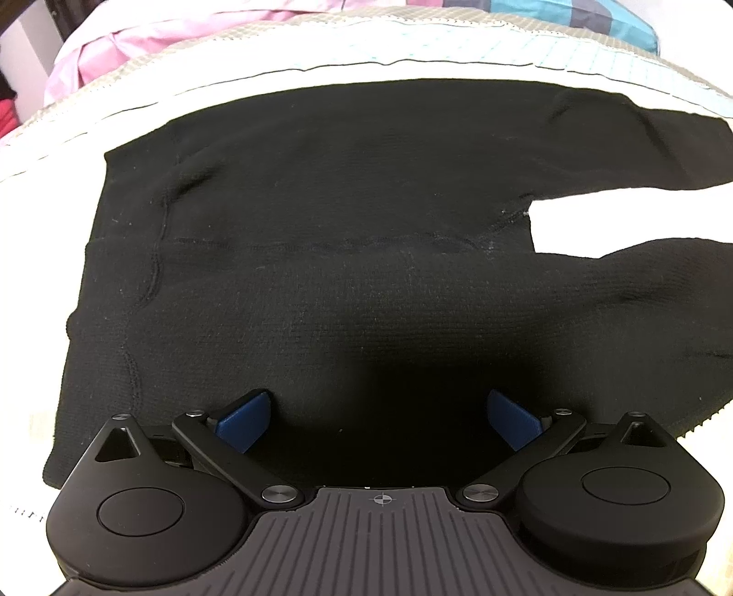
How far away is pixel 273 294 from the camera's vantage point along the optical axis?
0.461 ft

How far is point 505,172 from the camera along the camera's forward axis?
0.186 m

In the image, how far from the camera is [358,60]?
0.233 meters

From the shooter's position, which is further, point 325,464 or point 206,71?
point 206,71

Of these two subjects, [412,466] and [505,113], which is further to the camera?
[505,113]

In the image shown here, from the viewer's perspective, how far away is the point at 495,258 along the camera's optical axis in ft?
0.503

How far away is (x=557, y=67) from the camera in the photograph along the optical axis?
0.244 m

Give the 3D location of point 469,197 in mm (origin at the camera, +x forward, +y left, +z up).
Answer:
(177, -50, 62)

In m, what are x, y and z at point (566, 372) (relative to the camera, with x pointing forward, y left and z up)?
(0.128, -0.080, -0.026)

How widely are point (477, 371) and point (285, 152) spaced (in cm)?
16.4

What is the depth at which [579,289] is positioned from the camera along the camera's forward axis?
0.141 metres

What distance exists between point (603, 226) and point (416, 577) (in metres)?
0.212

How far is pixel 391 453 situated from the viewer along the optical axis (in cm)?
12.9

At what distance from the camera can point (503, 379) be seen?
0.130 metres

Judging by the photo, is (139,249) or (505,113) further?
(505,113)

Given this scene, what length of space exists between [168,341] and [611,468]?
172 mm

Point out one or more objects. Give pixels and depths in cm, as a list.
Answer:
- black pants [344,257]: 15.3 cm
